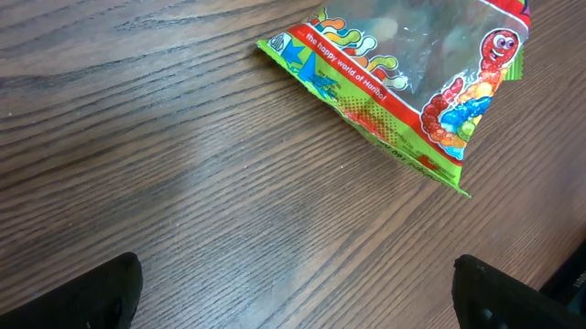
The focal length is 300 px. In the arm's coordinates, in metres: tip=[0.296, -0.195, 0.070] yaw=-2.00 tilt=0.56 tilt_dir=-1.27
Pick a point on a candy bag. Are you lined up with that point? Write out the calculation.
Candy bag: pixel (404, 60)
Spot straight below the gripper: (230, 211)
Offset right in the image ≈ 0.077 m
Offset up in the image ≈ 0.081 m
Image right, in the arm's axes = (cos(yaw), sin(yaw)) = (cos(-2.00), sin(-2.00)) = (-0.416, -0.909)
Image up, in the arm's axes = (-sin(yaw), cos(yaw)) = (0.909, -0.416)
Move = offset right · image right + offset up · image up = 0.077 · (-0.416, -0.909) + 0.081 · (0.909, -0.416) = (0.042, -0.104) m
New position = tip + move = (0.296, -0.195) + (0.042, -0.104) = (0.338, -0.299) m
Length of the move = √(0.042² + (-0.104)²) = 0.112 m
Lined up (within 0.02 m)? 0.112 ≥ 0.02, so no
